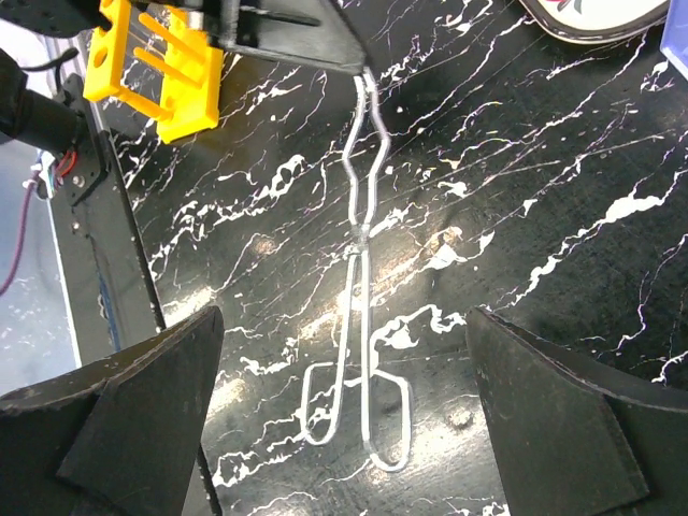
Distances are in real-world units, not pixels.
As the crow flies, the spot at [135, 209] to the spot at [488, 441] is 41.4 centimetres.
As the crow flies, the spot at [454, 435] to the spot at [206, 361] is 18.3 centimetres.
As the crow flies, the spot at [445, 61] to the spot at [657, 123] is 14.4 centimetres.
